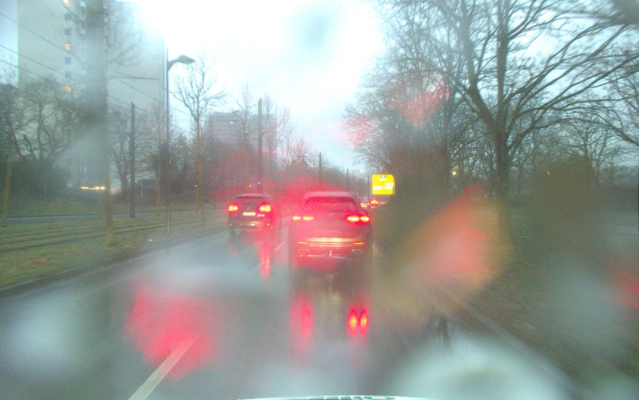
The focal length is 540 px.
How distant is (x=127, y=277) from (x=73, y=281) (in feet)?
3.15

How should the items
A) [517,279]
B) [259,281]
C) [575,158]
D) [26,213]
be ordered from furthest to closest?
[575,158]
[26,213]
[259,281]
[517,279]

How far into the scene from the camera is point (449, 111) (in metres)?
26.0

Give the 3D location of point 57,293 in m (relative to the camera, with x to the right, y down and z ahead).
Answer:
(-4.63, 1.59, 9.32)

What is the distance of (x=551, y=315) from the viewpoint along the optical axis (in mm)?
6415

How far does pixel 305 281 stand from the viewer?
10.7 meters

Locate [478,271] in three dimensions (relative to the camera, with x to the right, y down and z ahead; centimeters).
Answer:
(288, 134, 1007)

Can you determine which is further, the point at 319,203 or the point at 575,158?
the point at 575,158

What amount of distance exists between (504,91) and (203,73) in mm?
14311

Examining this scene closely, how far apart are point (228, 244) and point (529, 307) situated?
49.4 ft

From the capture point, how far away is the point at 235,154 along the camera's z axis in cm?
7155

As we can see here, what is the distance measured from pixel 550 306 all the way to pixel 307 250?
201 inches

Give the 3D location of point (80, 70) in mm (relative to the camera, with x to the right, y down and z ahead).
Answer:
(-6676, -3271, 14656)

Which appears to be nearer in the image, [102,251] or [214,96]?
[102,251]

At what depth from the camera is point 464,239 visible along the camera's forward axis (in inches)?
712

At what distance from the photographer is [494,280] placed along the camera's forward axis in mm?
9014

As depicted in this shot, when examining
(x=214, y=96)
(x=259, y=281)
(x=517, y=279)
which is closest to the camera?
(x=517, y=279)

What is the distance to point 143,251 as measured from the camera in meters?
14.0

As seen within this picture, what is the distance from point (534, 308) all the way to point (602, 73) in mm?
9747

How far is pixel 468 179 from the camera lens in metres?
68.8

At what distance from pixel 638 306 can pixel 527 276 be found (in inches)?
117

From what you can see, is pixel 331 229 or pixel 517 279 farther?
pixel 331 229

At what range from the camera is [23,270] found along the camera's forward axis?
975cm
